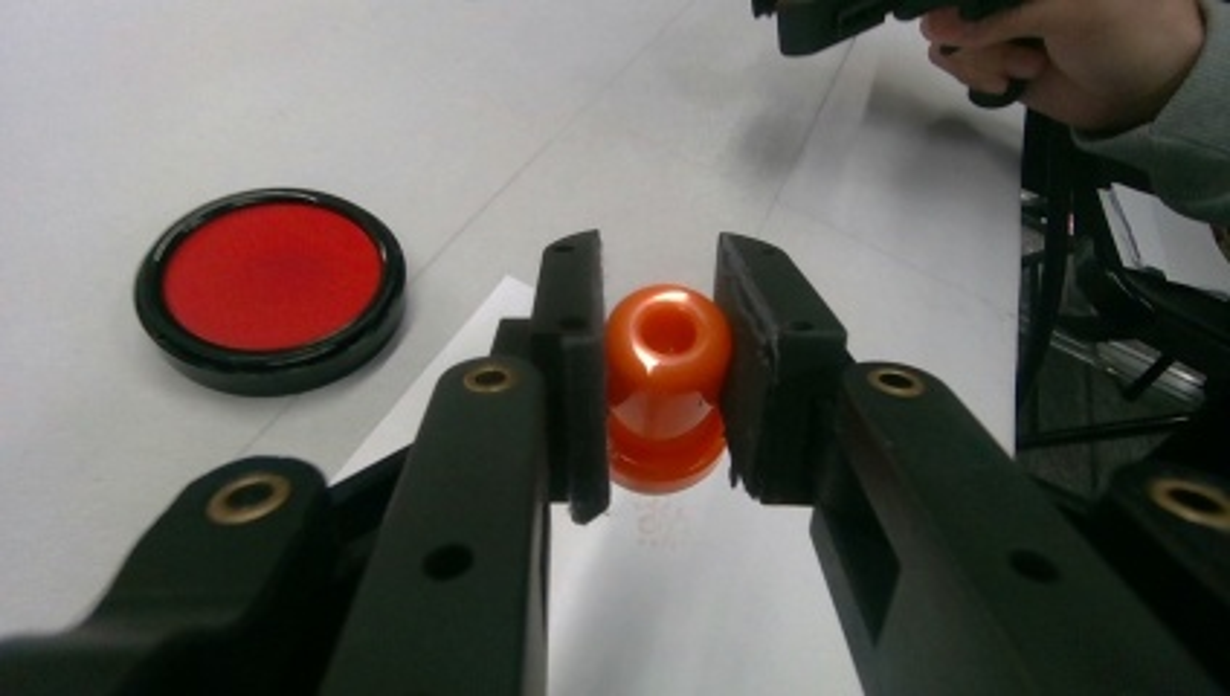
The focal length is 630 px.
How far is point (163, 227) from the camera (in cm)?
19.1
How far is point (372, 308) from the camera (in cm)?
17.4
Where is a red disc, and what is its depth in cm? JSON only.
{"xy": [271, 279], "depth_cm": 17.3}
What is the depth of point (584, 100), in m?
0.281
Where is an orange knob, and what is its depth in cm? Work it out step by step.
Pixel: (668, 332)
Endpoints: (668, 285), (668, 491)
Apparent span = 491 - 285 = 206 px
Real span: about 3.2 cm
Depth = focal length * real span / apparent span = 630 * 3.2 / 206 = 9.8 cm
